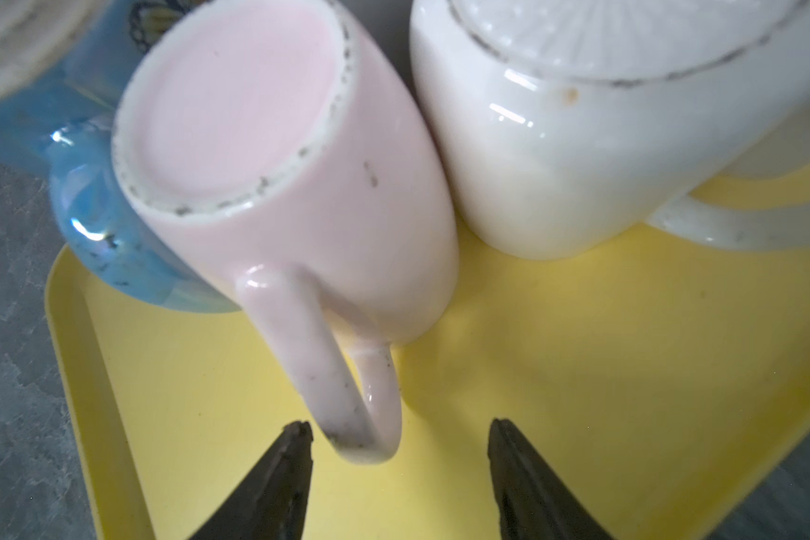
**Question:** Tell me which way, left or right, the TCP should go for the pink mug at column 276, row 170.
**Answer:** left

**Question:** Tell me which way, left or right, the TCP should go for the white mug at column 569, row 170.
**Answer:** right

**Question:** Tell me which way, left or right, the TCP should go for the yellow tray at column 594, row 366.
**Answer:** right

